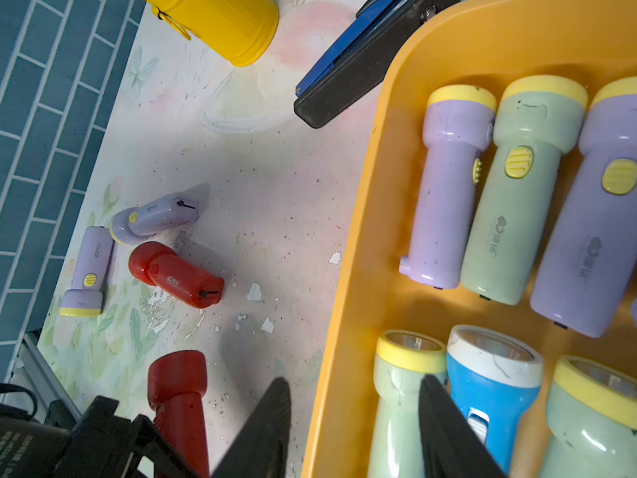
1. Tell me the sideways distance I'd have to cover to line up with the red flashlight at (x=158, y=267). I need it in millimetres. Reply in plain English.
Centering the tool tip on the red flashlight at (x=158, y=267) calls for a sideways translation of 210 mm to the left.
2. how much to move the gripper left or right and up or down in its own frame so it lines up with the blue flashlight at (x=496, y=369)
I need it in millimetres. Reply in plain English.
The alignment correction needed for the blue flashlight at (x=496, y=369) in the gripper's own frame is 75 mm to the right and 49 mm down.
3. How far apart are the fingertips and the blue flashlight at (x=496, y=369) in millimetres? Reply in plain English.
Distance from the fingertips to the blue flashlight at (x=496, y=369): 101 mm.
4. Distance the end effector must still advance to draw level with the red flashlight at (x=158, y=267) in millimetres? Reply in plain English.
The gripper's remaining advance to be level with the red flashlight at (x=158, y=267) is 219 mm.
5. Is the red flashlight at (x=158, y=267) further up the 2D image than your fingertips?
Yes.
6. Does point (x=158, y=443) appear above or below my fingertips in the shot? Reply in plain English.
Point (x=158, y=443) appears below the fingertips in the shot.
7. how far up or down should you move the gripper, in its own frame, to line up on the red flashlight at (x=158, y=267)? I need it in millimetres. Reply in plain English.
The TCP, moving up or down in the gripper's own frame to center on the red flashlight at (x=158, y=267), needs to go 119 mm down.
